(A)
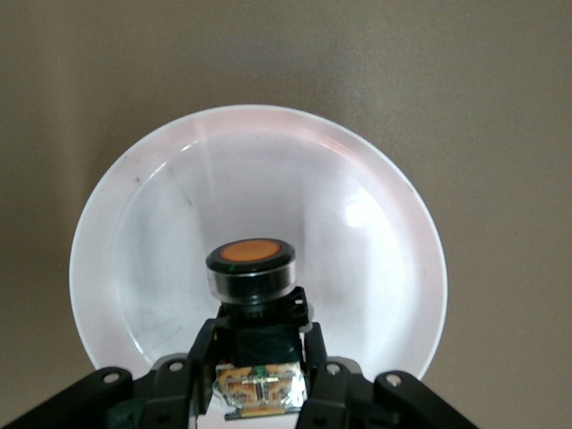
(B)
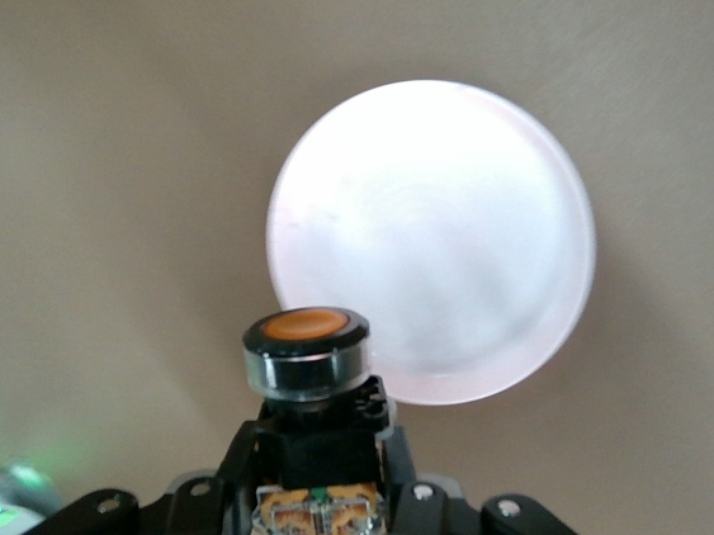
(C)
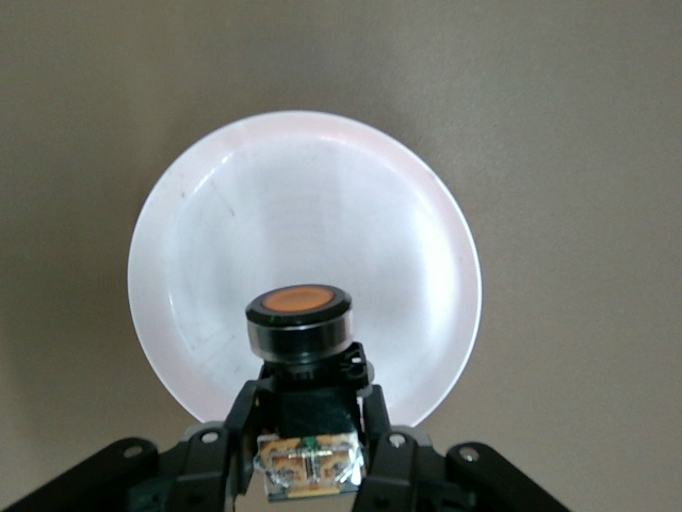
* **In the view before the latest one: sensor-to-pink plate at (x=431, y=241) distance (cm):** 28.7
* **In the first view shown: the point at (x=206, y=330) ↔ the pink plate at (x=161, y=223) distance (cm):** 6.3
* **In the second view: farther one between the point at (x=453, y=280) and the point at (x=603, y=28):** point at (x=453, y=280)
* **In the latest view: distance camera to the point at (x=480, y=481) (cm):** 9.8
